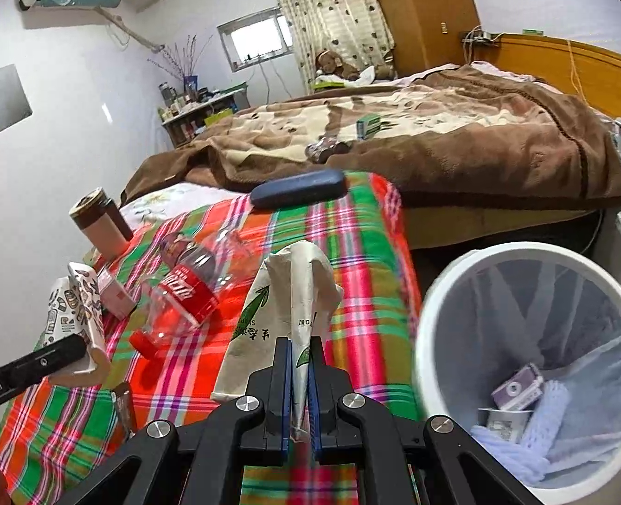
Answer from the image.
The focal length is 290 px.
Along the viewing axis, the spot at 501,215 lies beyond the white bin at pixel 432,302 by 39 cm.
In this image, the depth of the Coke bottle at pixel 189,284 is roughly 24 cm.
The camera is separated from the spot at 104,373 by 14 cm.
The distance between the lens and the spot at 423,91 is 123 cm.
